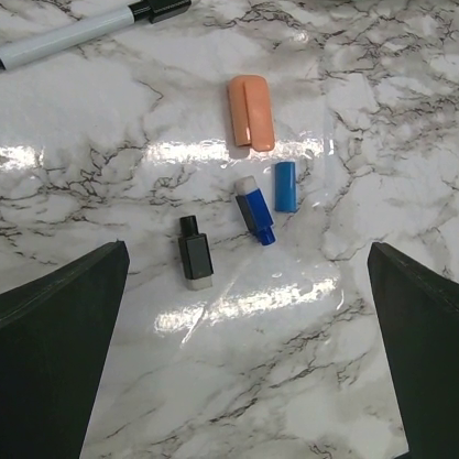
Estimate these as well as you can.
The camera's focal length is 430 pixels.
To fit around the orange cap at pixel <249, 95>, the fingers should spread 0.9 inches.
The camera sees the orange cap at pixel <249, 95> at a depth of 9.5 inches.
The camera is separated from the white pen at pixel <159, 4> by 8.8 inches.
